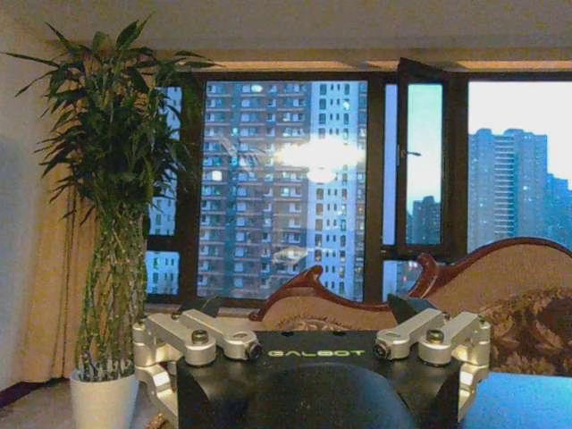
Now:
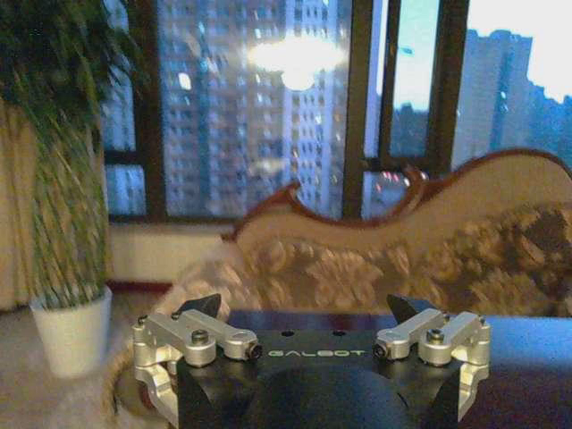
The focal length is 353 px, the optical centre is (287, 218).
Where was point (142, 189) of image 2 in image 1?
[175, 274]
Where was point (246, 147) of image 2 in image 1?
[271, 237]
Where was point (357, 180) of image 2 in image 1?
[378, 268]
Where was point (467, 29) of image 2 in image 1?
[469, 133]
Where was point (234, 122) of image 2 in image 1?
[261, 213]
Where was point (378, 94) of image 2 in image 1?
[393, 188]
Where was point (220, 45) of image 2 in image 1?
[251, 145]
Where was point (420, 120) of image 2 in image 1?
[433, 210]
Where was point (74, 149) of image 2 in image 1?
[129, 234]
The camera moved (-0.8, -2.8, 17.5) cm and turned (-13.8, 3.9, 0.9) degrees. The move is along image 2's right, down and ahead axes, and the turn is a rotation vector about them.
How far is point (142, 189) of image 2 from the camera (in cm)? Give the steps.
In image 1: (175, 274)
Lens distortion: small
Corrected for the turn = (175, 274) rotated by (13.8, -3.9, -0.9) degrees = (149, 191)
Parallax in x = 149 - 142 = 7 px, too small to triangulate
Estimated depth ~ 234.7 cm
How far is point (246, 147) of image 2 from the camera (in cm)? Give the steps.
In image 1: (271, 237)
Lens distortion: small
Corrected for the turn = (271, 237) rotated by (13.8, -3.9, -0.9) degrees = (246, 151)
Parallax in y = 151 - 147 = 4 px, too small to triangulate
Estimated depth ~ 232.1 cm
